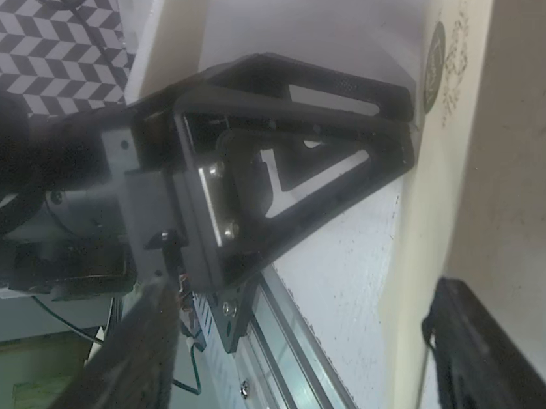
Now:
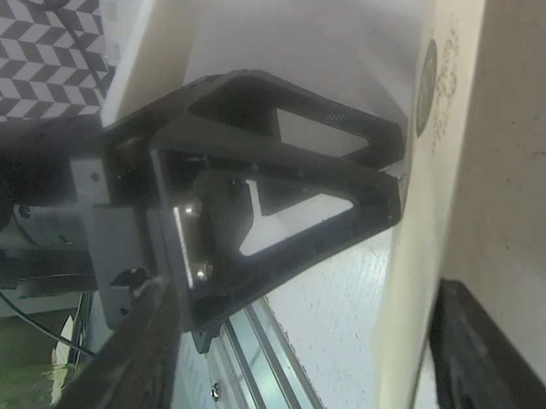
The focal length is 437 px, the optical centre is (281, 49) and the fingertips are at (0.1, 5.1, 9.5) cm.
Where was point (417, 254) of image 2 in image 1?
[431, 220]
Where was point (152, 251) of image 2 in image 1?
[180, 214]
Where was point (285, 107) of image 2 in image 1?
[297, 83]
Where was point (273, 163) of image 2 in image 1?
[289, 119]
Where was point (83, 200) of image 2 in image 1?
[114, 170]
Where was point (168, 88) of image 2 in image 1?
[185, 73]
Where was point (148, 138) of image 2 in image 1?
[171, 106]
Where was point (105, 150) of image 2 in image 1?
[132, 120]
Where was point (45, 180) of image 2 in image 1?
[74, 168]
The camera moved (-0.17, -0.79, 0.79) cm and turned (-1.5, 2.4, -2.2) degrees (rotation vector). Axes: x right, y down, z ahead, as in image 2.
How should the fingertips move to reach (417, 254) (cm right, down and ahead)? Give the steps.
Same point in image 1: (431, 220)
Lens distortion: small
Without the rotation = (431, 220) rotated by (1.5, -2.4, 2.2) degrees = (403, 210)
Parallax in y = 210 - 254 = -44 px
Pixels from centre = 210 - 49 = 161 px
Depth = (focal length * move down - pixels from centre * move ahead) / parallax = (437 * (-0.79) - 161 * 0.79) / (-44) = (-345.23 - 127.19) / (-44) = -472.42 / (-44) = 10.7 cm
Right of the camera ≈ 3.3 cm
Down from the camera ≈ 4.7 cm
Offset = (right, down, depth) - fingertips = (3.3, 4.7, 10.7) - (0.1, 5.1, 9.5) = (3.2, -0.4, 1.2) cm
Between the fingers? maybe
